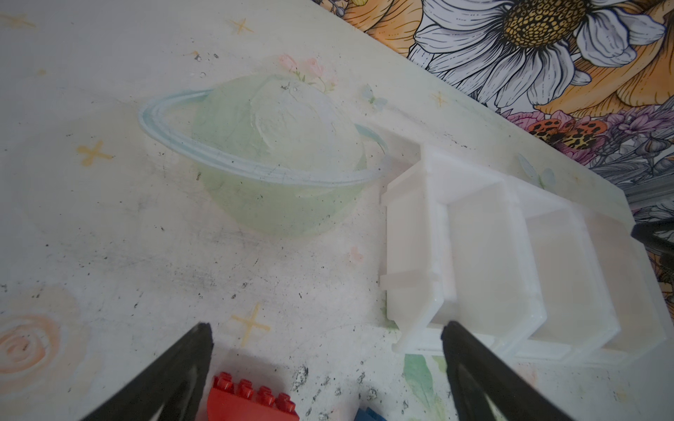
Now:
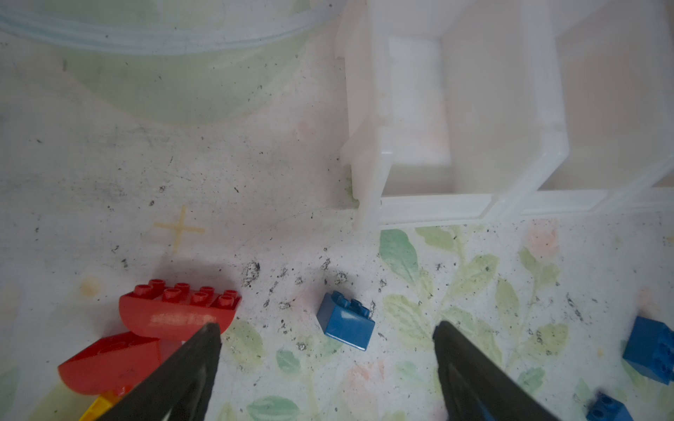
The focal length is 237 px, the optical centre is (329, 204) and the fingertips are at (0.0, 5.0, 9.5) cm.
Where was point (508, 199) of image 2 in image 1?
[506, 343]
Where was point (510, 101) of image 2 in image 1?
[504, 270]
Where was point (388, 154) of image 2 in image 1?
[437, 301]
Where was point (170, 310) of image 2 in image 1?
[247, 409]
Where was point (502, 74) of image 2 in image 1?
[497, 249]
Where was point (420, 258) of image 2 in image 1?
[435, 383]
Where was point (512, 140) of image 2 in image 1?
[508, 298]
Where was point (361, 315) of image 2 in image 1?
out of view
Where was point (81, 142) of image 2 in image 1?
[193, 235]
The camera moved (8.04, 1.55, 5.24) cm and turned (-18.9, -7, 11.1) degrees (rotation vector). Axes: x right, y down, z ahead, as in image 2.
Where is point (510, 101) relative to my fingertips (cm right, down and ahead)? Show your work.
Same point in image 1: (504, 270)
Lens distortion: small, but non-square pixels can throw off triangulation
Depth by eye ≈ 16.4 cm
Right of the camera ≈ 12.6 cm
Down from the camera ≈ -6.6 cm
From the fingertips = (right, down, depth) - fingertips = (12.6, -6.6, 16.4) - (0.0, 5.0, 9.5) = (12.6, -11.6, 6.9) cm
Between the fingers? no
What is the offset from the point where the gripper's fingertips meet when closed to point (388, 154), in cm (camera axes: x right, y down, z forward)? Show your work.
Same point in image 1: (437, 301)
Lens distortion: small
Without the rotation = (437, 301) rotated by (18.9, 7, -11.1) degrees = (476, 197)
Disparity in x = 476 - 388 = 88 px
Pixels from centre = 476 - 329 = 147 px
Depth = (focal length × move right - pixels from centre × move ahead) / disparity = (237 × 8.04 - 147 × 5.24) / 88 = (1905.48 - 770.28) / 88 = 1135.2 / 88 = 12.9 cm
Right of the camera = (x - centre x) × depth / focal length = (388 - 329) × 12.9 / 237 = 3.2 cm
Down from the camera = (y - centre y) × depth / focal length = (154 - 204) × 12.9 / 237 = -2.7 cm
From the fingertips = (right, down, depth) - fingertips = (3.2, -2.7, 12.9) - (0.0, 5.0, 9.5) = (3.2, -7.7, 3.4) cm
Between the fingers? no
